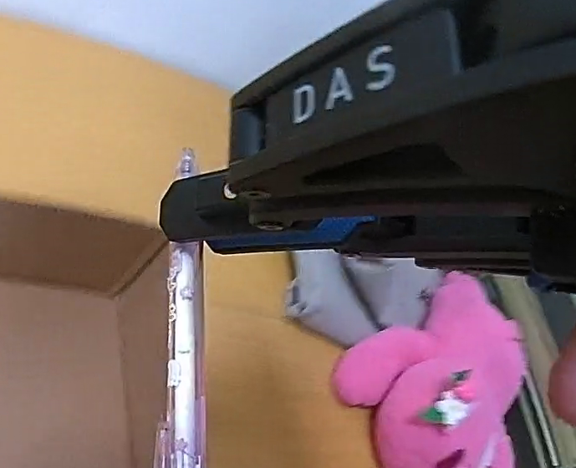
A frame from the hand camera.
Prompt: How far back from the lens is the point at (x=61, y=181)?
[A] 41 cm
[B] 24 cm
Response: A

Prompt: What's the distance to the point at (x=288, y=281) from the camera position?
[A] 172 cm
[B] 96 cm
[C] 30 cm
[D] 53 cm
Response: D

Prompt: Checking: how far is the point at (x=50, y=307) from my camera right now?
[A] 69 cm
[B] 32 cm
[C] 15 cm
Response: B

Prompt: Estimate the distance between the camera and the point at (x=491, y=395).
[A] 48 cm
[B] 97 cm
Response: A

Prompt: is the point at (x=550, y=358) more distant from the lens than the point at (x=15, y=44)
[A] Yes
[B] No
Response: A

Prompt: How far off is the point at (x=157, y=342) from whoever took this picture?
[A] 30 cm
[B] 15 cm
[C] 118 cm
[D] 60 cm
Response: A

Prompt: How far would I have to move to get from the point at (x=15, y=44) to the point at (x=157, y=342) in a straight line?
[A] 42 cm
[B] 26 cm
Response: A

